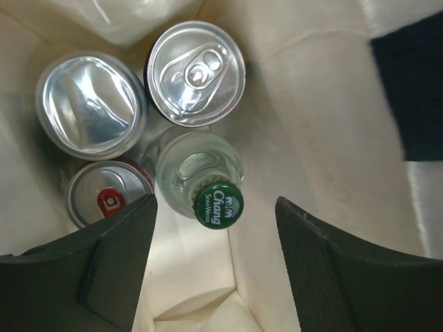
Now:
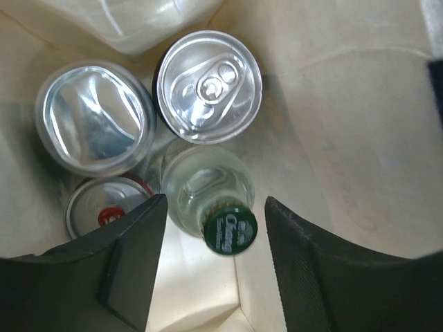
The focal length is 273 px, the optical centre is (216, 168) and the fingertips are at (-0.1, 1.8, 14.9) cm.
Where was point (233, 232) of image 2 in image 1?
[221, 206]
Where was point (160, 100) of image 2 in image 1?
[151, 87]
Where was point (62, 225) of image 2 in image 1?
[64, 207]
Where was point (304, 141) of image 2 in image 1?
[284, 122]
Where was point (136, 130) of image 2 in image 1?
[130, 115]
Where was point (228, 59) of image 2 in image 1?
[213, 48]
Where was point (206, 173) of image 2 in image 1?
[198, 158]
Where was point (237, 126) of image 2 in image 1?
[224, 109]
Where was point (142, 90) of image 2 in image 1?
[134, 79]
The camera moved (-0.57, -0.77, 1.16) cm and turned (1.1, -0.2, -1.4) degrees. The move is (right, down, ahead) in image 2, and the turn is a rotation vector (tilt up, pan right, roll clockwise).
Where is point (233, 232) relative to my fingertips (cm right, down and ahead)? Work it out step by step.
Same point in image 1: (221, 206)
Lens distortion: small
Without the rotation = (221, 206) rotated by (-1.1, 0.2, 1.4) degrees = (221, 211)
Parallax in y = 211 - 232 = -21 px
Pixels from centre = 211 - 168 = 43 px
Depth = (focal length * move down - pixels from centre * move ahead) / parallax = (273 * (-0.77) - 43 * 1.16) / (-21) = (-210.21 - 49.88) / (-21) = -260.09 / (-21) = 12.4 cm
Right of the camera = (x - centre x) * depth / focal length = (233 - 216) * 12.4 / 273 = 0.8 cm
Down from the camera = (y - centre y) * depth / focal length = (232 - 168) * 12.4 / 273 = 2.9 cm
Offset = (right, down, depth) - fingertips = (0.8, 2.9, 12.4) - (-0.1, 1.8, 14.9) = (0.9, 1.1, -2.5) cm
Between the fingers? maybe
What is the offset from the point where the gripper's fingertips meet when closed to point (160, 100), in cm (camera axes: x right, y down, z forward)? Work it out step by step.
Same point in image 1: (151, 87)
Lens distortion: small
Without the rotation = (151, 87) rotated by (-1.1, 0.2, 1.4) degrees = (154, 91)
Parallax in y = 91 - 100 = -9 px, too small to triangulate
Depth by eye ≈ 13.0 cm
Right of the camera = (x - centre x) * depth / focal length = (160 - 216) * 13.0 / 273 = -2.7 cm
Down from the camera = (y - centre y) * depth / focal length = (100 - 168) * 13.0 / 273 = -3.2 cm
Offset = (right, down, depth) - fingertips = (-2.7, -3.2, 13.0) - (-0.1, 1.8, 14.9) = (-2.6, -5.0, -1.9) cm
Between the fingers? no
